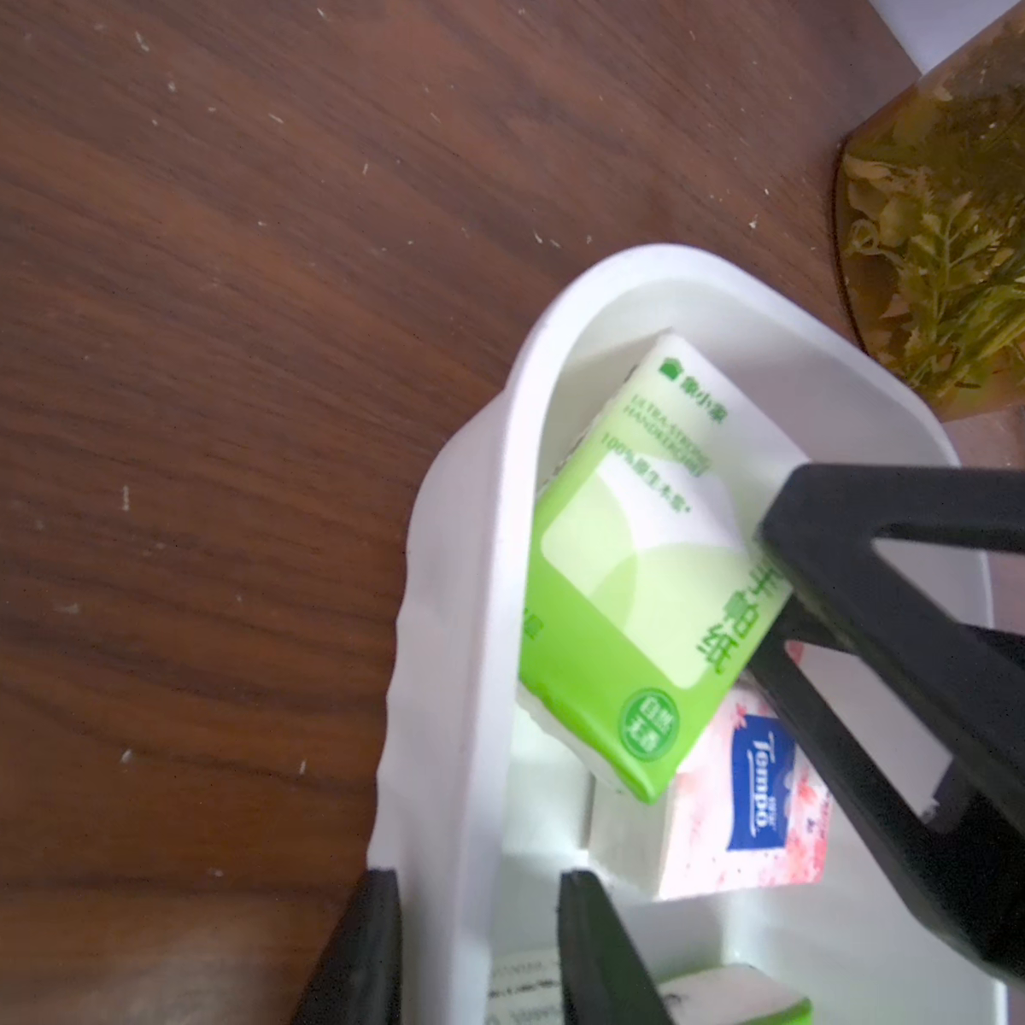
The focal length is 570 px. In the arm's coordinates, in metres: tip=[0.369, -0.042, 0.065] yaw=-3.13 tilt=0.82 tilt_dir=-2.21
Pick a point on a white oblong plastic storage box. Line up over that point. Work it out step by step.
White oblong plastic storage box: at (480, 787)
Spot straight below the gripper: (393, 822)
Error right in the image ~ -0.013 m (as if seen from straight overhead; perspective puts the point's pixel right of the landing spot)
Error up in the image ~ 0.019 m
Image right, in the arm's axes = (cos(yaw), sin(yaw)) = (cos(-3.13), sin(-3.13)) = (-1.000, -0.012)
Image up, in the arm's axes = (-sin(yaw), cos(yaw)) = (0.012, -1.000)
Move = error right * image right + error up * image up = -0.013 * (-1.000, -0.012) + 0.019 * (0.012, -1.000) = (0.013, -0.019) m
Target = tip + move = (0.369, -0.042) + (0.013, -0.019) = (0.382, -0.061) m
Length of the move = sqrt(0.013**2 + (-0.019)**2) = 0.023 m
Already lined up (within 0.02 m)? 0.023 >= 0.02, so no
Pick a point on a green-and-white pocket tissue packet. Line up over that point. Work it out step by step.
Green-and-white pocket tissue packet: at (657, 588)
Spot straight below the gripper: (393, 822)
Error right in the image ~ 0.027 m
Error up in the image ~ 0.046 m
Image right, in the arm's axes = (cos(yaw), sin(yaw)) = (cos(-3.13), sin(-3.13)) = (-1.000, -0.012)
Image up, in the arm's axes = (-sin(yaw), cos(yaw)) = (0.012, -1.000)
Move = error right * image right + error up * image up = 0.027 * (-1.000, -0.012) + 0.046 * (0.012, -1.000) = (-0.026, -0.046) m
Target = tip + move = (0.369, -0.042) + (-0.026, -0.046) = (0.343, -0.088) m
Length of the move = sqrt((-0.026)**2 + (-0.046)**2) = 0.053 m
Already lined up (within 0.02 m)? 0.053 >= 0.02, so no
